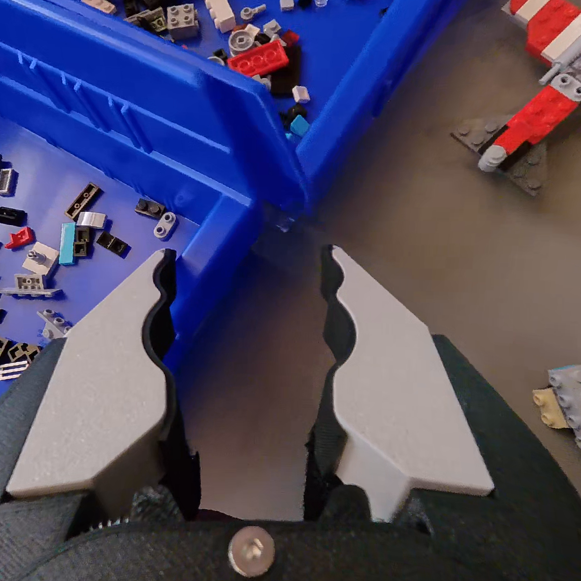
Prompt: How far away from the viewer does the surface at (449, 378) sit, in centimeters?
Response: about 8 centimeters

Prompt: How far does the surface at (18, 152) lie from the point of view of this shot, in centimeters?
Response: about 21 centimeters

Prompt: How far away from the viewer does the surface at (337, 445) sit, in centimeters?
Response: about 7 centimeters

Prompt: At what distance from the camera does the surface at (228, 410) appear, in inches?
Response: about 7 inches

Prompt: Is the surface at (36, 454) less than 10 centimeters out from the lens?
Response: yes

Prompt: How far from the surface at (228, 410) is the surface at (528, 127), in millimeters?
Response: about 185 millimeters

